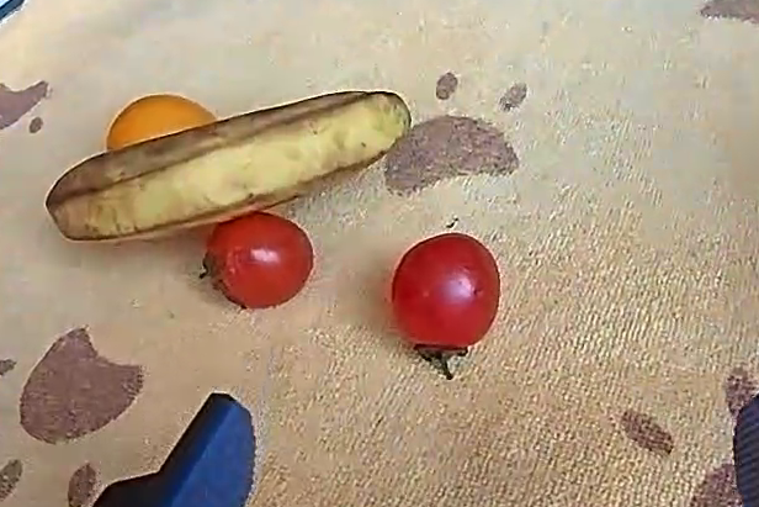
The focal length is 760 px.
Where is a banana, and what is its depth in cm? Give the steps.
Position in the image: (238, 164)
Edges: (217, 120), (242, 212)
Span in the image = √((242 - 217)² + (212 - 120)²) = 95 px
True span ≈ 2.5 cm
Distance from the camera = focal length · true span / span in the image = 760 · 2.5 / 95 = 20.0 cm
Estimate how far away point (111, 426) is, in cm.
18.4
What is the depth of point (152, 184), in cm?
18.5
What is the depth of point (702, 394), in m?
0.175
